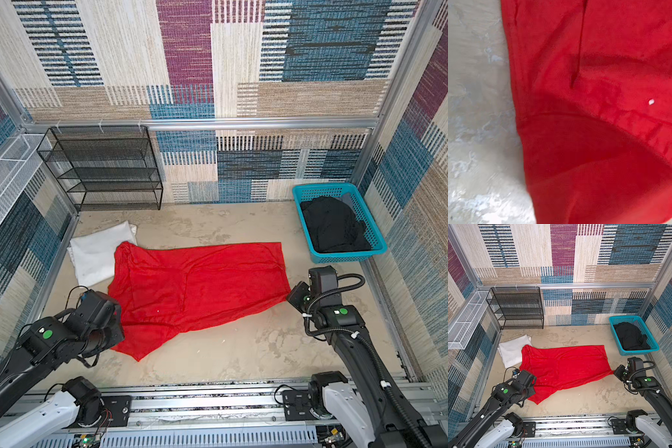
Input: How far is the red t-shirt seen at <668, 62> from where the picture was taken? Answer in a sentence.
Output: The camera sees the red t-shirt seen at <668, 62> at a depth of 8.9 inches.
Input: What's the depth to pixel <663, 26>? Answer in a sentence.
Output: Pixel <663, 26> is at a depth of 8.9 inches.
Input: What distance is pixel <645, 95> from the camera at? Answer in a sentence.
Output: The estimated depth of pixel <645, 95> from the camera is 8.7 inches.
